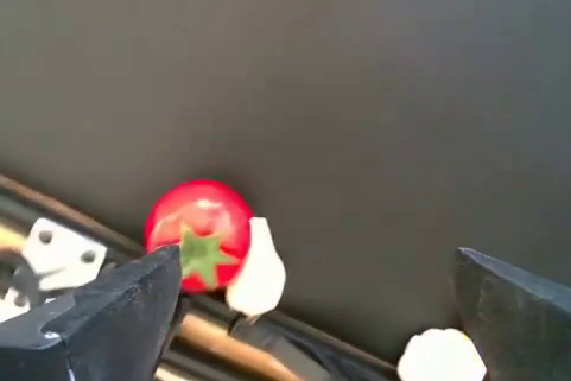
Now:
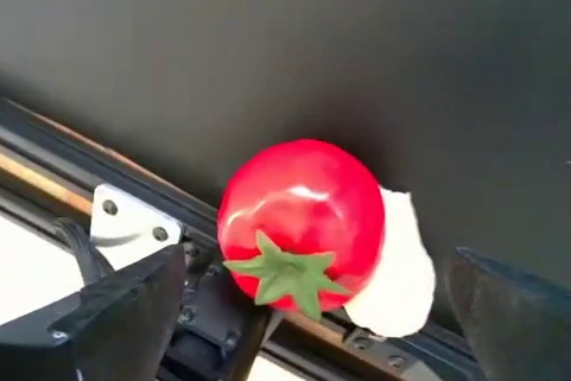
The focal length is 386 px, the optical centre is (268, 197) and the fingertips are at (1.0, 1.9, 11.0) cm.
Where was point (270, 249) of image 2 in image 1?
[188, 234]
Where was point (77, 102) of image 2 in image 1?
[22, 158]
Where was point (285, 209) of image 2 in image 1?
[195, 212]
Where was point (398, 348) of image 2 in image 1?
[267, 329]
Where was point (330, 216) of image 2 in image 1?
[222, 216]
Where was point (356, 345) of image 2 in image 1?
[238, 333]
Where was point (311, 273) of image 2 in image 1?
[211, 251]
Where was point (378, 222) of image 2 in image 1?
[248, 224]
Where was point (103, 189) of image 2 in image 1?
[42, 221]
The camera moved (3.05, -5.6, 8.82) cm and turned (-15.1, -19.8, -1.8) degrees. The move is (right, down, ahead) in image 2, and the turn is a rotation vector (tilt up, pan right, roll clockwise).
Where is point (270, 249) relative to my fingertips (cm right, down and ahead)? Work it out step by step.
Same point in image 1: (188, 234)
Lens distortion: small
Corrected for the turn = (188, 234) rotated by (15.1, 19.8, 1.8) degrees = (324, 130)
Parallax in y = 130 - 249 = -119 px
Pixels from centre = 130 - 197 = -67 px
Depth = (focal length · move down - pixels from centre · move ahead) / parallax = (386 · (-5.6) - (-67) · 8.82) / (-119) = (-2161.6 - (-590.94)) / (-119) = -1570.66 / (-119) = 13.2 cm
Right of the camera = (x - centre x) · depth / focal length = (270 - 268) · 13.2 / 386 = 0.1 cm
Down from the camera = (y - centre y) · depth / focal length = (249 - 197) · 13.2 / 386 = 1.8 cm
Offset = (right, down, depth) - fingertips = (0.1, 1.8, 13.2) - (1.0, 1.9, 11.0) = (-0.9, -0.1, 2.2) cm
Between the fingers? no
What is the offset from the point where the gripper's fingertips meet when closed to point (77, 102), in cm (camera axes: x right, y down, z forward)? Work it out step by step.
Same point in image 1: (22, 158)
Lens distortion: small
Corrected for the turn = (22, 158) rotated by (15.1, 19.8, 1.8) degrees = (175, 57)
Parallax in x = 175 - 77 = 98 px
Pixels from centre = 175 - 268 = -93 px
Depth = (focal length · move right - pixels from centre · move ahead) / parallax = (386 · 3.05 - (-93) · 8.82) / 98 = (1177.3 - (-820.26)) / 98 = 1997.56 / 98 = 20.4 cm
Right of the camera = (x - centre x) · depth / focal length = (77 - 268) · 20.4 / 386 = -10.1 cm
Down from the camera = (y - centre y) · depth / focal length = (102 - 197) · 20.4 / 386 = -5.0 cm
Offset = (right, down, depth) - fingertips = (-10.1, -5.0, 20.4) - (1.0, 1.9, 11.0) = (-11.1, -6.9, 9.4) cm
Between the fingers? no
